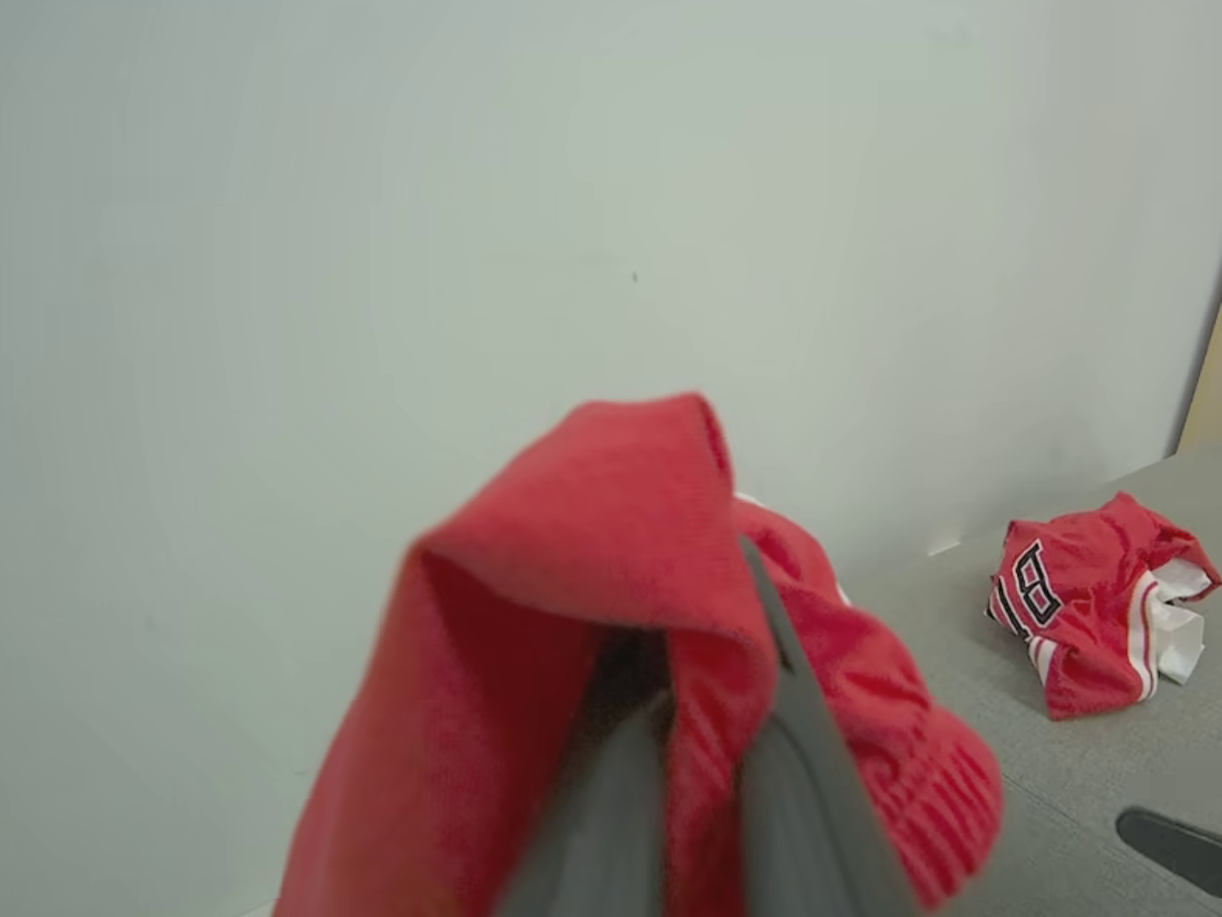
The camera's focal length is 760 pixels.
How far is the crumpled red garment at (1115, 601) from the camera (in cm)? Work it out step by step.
Real size ≈ 15.7 cm
Opposite edges: (1012, 631), (1218, 572)
Size in pixels = √((1218 - 1012)² + (631 - 572)²) = 214 px
Distance from the camera = focal length · real size / size in pixels = 760 · 15.7 / 214 = 55.8 cm
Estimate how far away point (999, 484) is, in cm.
123.1
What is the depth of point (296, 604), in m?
0.592
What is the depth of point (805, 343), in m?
0.846
